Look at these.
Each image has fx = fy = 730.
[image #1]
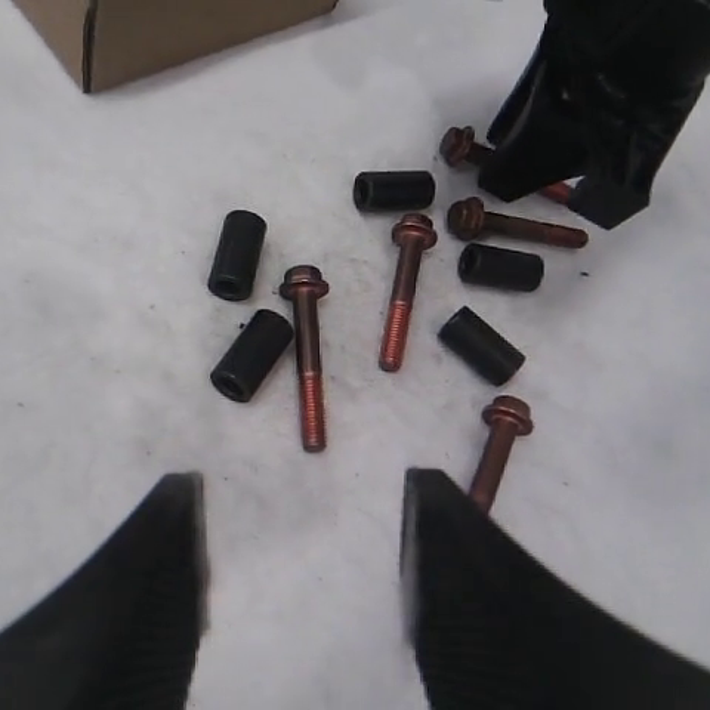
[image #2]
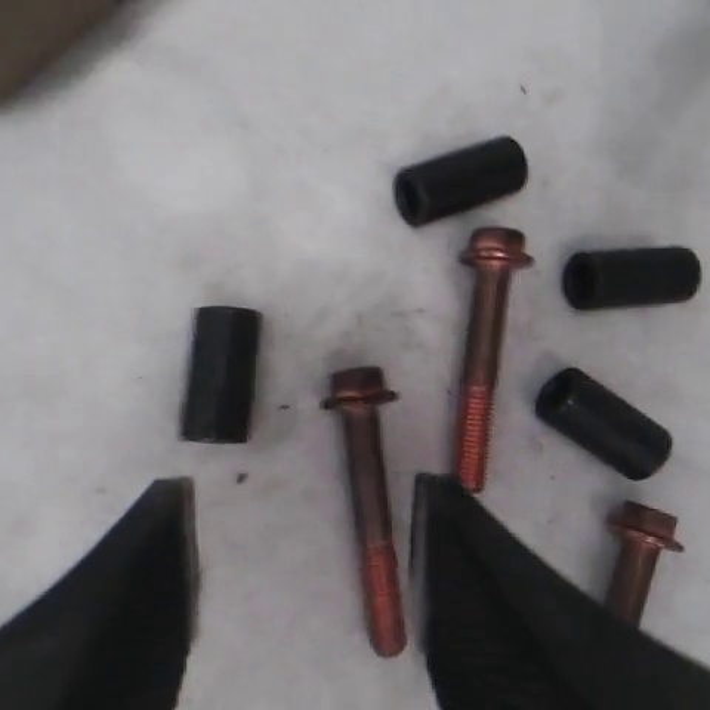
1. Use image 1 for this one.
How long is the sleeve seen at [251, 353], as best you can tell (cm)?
~3.7 centimeters.
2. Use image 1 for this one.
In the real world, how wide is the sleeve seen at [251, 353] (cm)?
~1.8 centimeters.
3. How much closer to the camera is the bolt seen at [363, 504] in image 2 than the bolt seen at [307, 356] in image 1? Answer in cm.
8.3 centimeters.
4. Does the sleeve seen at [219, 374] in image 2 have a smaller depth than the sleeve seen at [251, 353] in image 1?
Yes.
